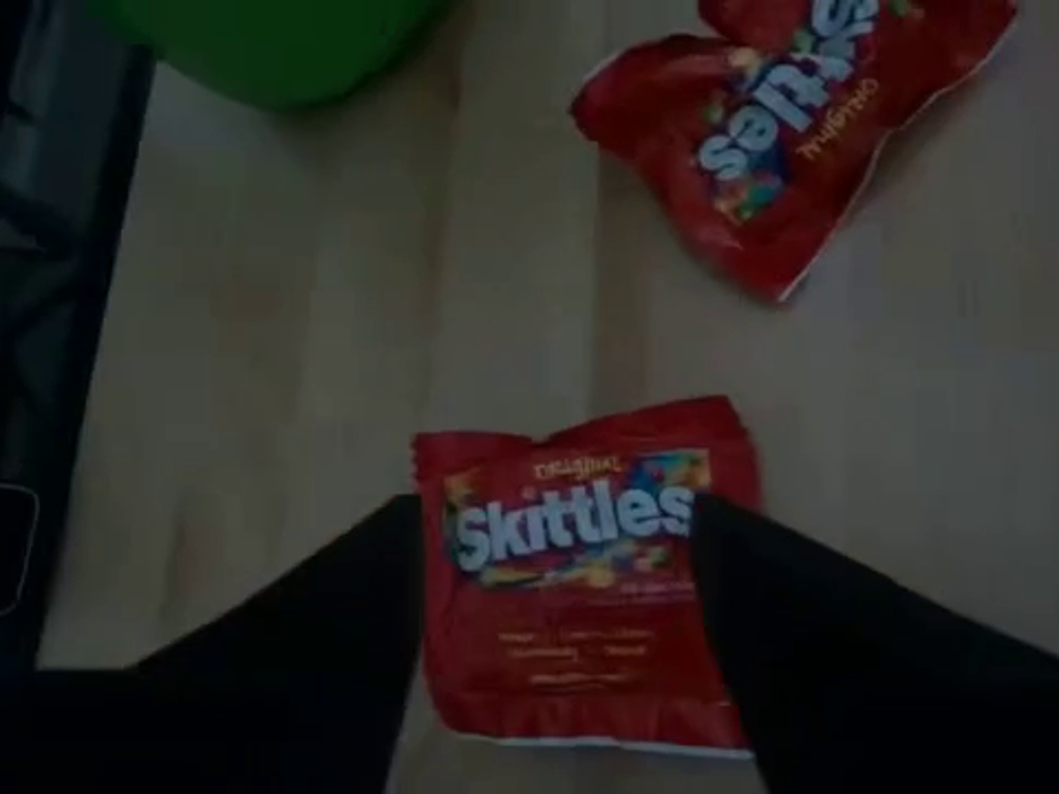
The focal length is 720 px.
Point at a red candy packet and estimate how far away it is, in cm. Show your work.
Location: (568, 660)
Edges: (586, 424), (586, 744)
Size in pixels = 744 − 424 = 320 px
Real size ≈ 6.9 cm
Distance from the camera = focal length × real size / size in pixels = 720 × 6.9 / 320 = 15.5 cm
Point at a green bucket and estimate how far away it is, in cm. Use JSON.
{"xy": [283, 54], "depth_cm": 20.3}
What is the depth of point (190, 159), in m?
0.270
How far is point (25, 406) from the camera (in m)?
0.256
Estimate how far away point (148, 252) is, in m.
0.268
